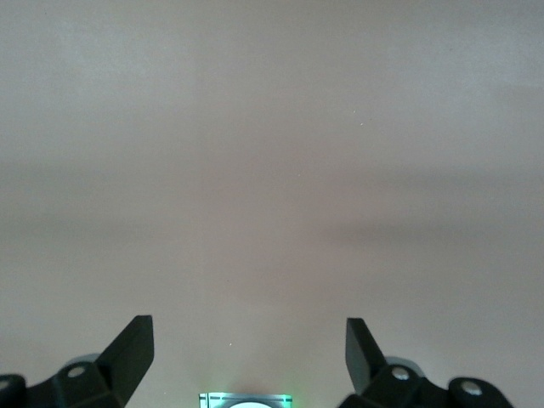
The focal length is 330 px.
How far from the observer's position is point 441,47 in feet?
1.616

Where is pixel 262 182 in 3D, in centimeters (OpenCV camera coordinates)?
(-2.0, -3.9, 55.3)

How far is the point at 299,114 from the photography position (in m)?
0.521

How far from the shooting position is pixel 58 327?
636mm

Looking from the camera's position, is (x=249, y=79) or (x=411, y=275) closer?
(x=249, y=79)

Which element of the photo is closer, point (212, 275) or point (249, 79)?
point (249, 79)

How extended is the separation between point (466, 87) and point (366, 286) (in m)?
0.370

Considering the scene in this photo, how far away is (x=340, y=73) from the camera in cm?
50.4

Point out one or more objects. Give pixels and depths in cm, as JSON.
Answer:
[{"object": "brown table", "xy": [272, 170], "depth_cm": 54.7}]

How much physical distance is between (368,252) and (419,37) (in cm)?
35.3

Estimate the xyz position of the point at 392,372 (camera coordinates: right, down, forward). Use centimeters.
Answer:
(3.8, 5.4, 10.4)

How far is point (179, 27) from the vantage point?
1.591ft

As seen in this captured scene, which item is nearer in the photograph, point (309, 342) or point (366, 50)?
point (366, 50)

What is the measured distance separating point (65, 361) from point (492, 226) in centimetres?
85.7

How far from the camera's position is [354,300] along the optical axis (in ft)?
2.025

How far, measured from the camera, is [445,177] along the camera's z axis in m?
0.549

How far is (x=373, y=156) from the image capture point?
54.0 cm

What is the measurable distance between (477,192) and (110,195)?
2.052 feet
